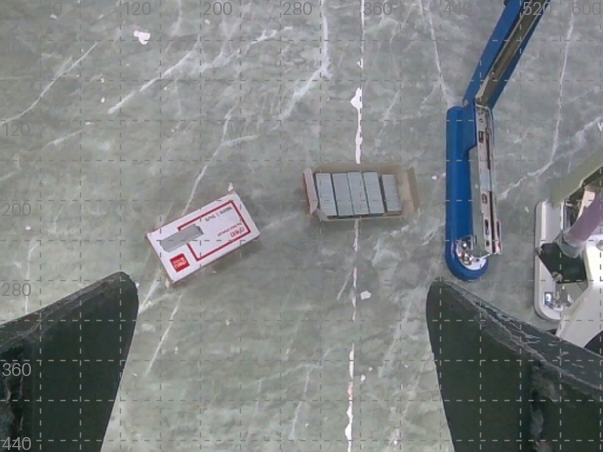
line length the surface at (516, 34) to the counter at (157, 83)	279 mm.
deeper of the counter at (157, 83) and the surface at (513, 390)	The counter at (157, 83).
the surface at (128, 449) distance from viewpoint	311 mm.
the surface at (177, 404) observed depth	326 mm.
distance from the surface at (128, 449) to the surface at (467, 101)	371 mm.
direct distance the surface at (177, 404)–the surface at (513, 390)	278 mm.
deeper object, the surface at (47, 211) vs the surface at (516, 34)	The surface at (516, 34).
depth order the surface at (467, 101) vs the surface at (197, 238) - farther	The surface at (467, 101).
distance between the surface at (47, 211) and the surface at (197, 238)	100 mm.
